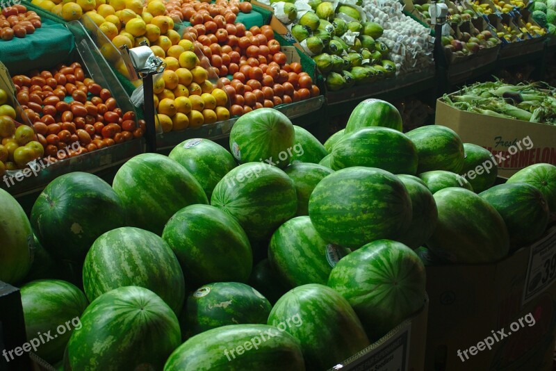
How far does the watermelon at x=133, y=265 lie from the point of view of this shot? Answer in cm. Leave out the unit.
205.4
